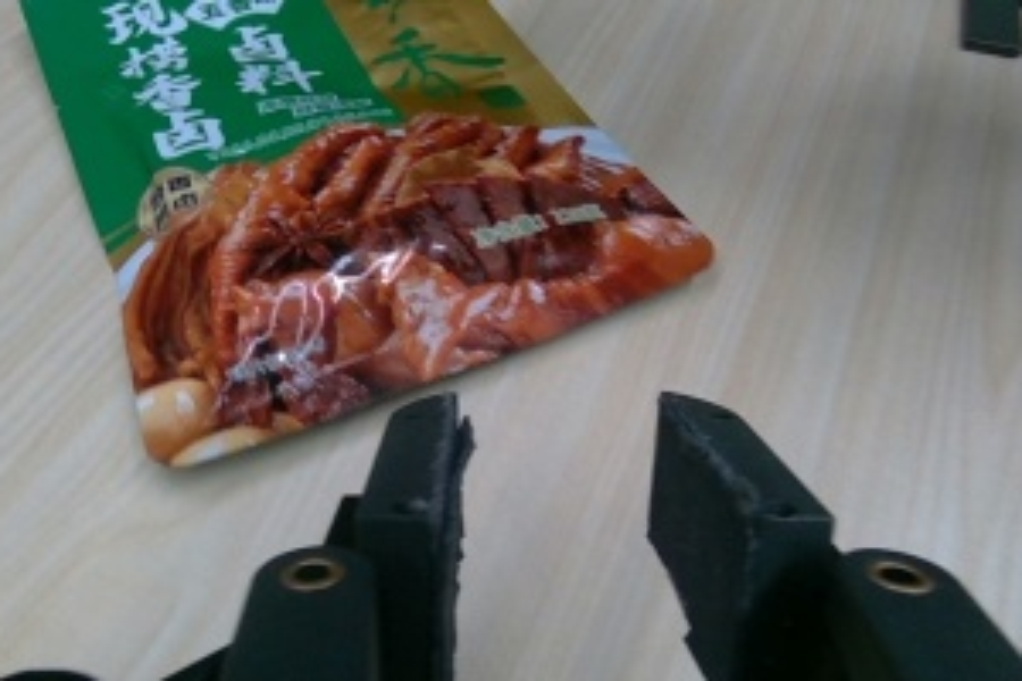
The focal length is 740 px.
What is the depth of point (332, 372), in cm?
19.0
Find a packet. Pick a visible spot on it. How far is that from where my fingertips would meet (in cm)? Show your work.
Where the fingertips would meet: pixel (557, 458), depth ≈ 11.4 cm
Packet: pixel (376, 212), depth ≈ 21.3 cm
Forward = object depth − fingertip depth = 21.3 − 11.4 = 9.9 cm
Right of the fingertips ≈ -4.4 cm
Down from the fingertips ≈ -6.4 cm
Straight-line distance = √(forward² + right² + down²) = √(9.9² + (-4.4)² + (-6.4)²) = 12.6 cm
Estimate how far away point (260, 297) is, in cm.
19.7
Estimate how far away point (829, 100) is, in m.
0.261
